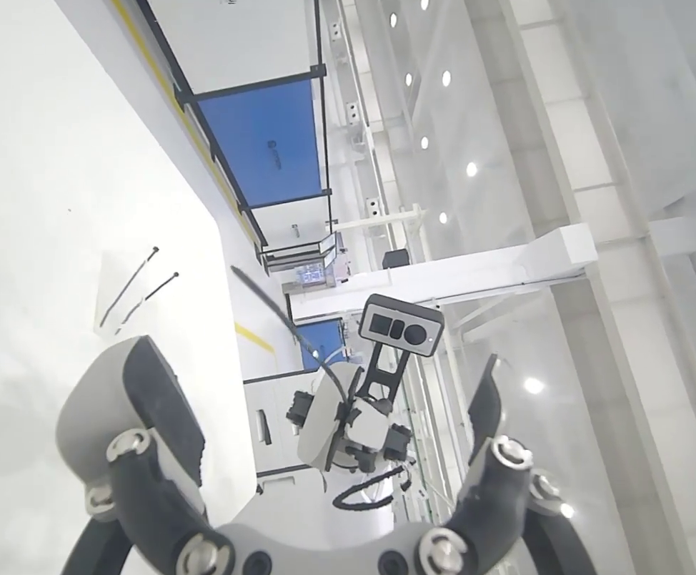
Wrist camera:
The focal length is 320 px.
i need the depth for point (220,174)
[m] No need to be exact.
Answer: 2.24m
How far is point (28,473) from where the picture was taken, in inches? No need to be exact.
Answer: 7in
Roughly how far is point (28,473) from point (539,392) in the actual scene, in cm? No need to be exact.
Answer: 467cm
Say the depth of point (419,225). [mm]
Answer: 5130mm
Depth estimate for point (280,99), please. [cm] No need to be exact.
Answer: 196cm
